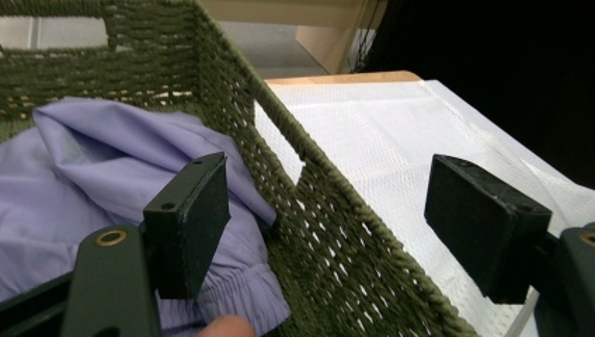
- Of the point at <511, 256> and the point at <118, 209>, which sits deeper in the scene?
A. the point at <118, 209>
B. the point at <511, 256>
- A
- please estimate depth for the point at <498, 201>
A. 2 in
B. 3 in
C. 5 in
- B
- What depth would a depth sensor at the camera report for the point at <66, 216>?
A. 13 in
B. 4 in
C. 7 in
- C
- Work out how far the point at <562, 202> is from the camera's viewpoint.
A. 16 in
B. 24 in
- A
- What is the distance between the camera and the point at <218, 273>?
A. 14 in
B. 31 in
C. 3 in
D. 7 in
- D
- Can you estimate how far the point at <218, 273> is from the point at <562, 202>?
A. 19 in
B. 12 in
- A
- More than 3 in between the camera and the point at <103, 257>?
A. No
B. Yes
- A
